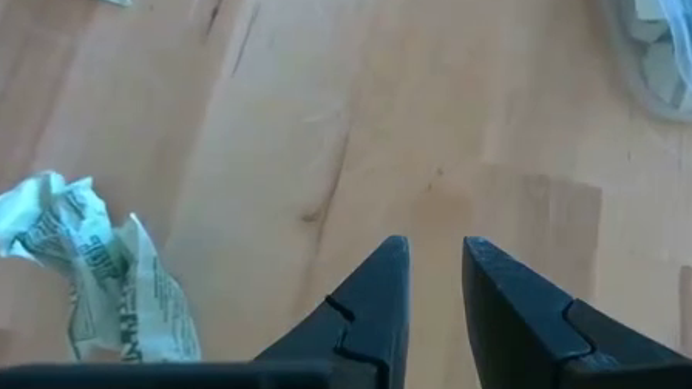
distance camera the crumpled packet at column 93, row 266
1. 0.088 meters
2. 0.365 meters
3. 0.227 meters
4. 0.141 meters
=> 4. 0.141 meters
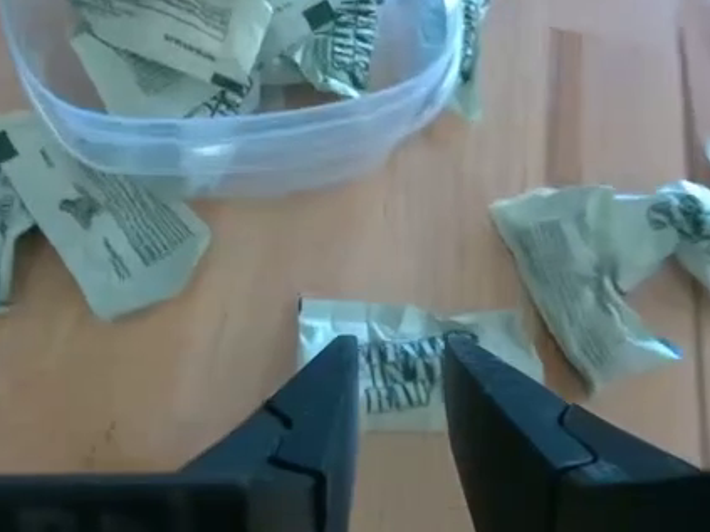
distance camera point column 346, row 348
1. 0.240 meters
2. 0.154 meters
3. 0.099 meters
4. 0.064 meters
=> 3. 0.099 meters
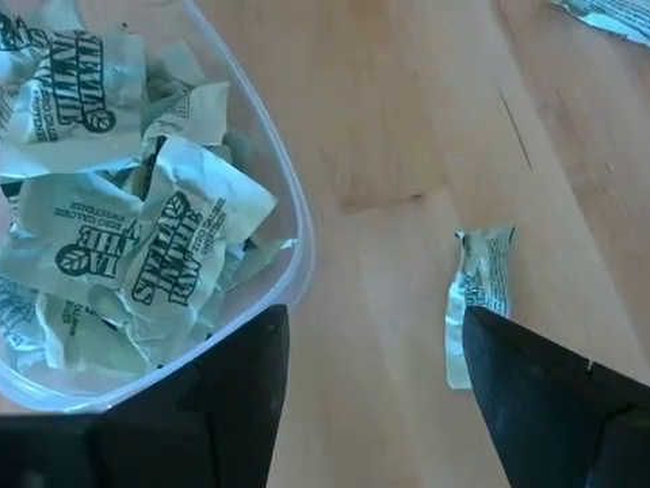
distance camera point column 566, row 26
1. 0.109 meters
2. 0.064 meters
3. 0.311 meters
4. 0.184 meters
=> 4. 0.184 meters
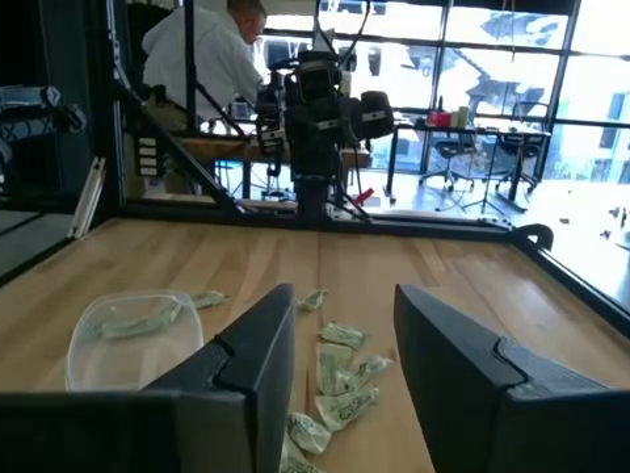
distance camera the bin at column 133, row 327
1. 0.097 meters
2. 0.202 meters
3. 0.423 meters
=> 3. 0.423 meters
